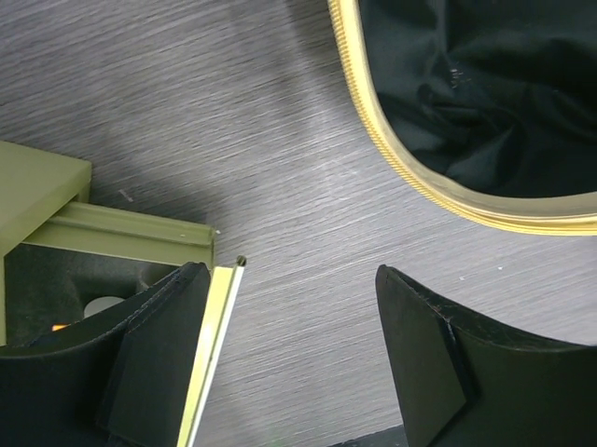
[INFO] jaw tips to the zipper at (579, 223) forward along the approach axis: 1.8 centimeters
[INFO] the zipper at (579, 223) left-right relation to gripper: right
